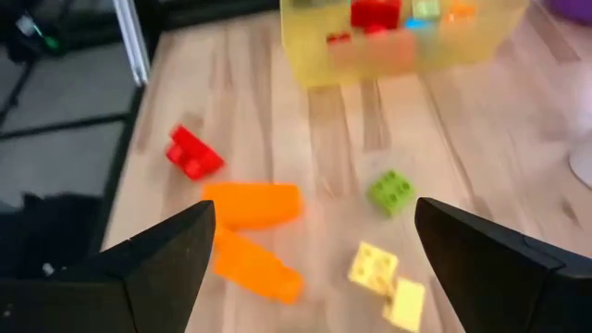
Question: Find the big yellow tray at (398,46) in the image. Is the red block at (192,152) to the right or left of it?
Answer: left

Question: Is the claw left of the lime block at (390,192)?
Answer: yep

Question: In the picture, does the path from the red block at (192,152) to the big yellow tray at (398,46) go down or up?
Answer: up

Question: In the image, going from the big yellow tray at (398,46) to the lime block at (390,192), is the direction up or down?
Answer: down

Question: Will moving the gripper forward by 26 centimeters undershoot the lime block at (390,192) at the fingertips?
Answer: nope

